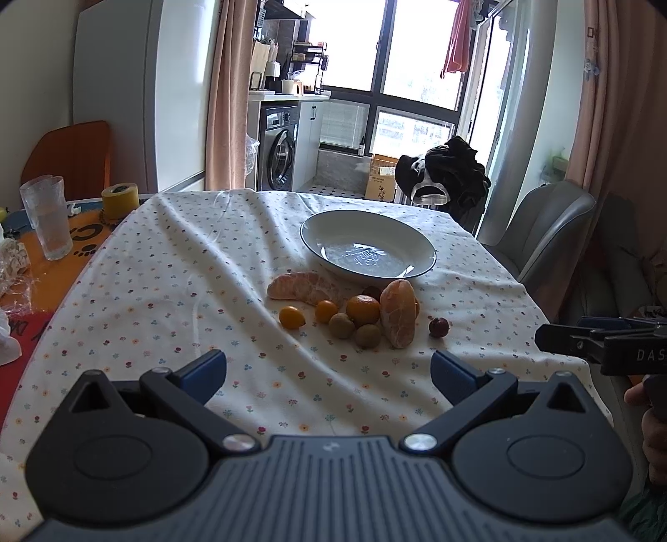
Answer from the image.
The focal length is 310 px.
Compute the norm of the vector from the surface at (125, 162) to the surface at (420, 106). I get 252 cm.
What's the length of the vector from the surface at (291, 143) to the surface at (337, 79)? Roughly 112 cm.
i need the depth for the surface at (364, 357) It's about 31 cm away.
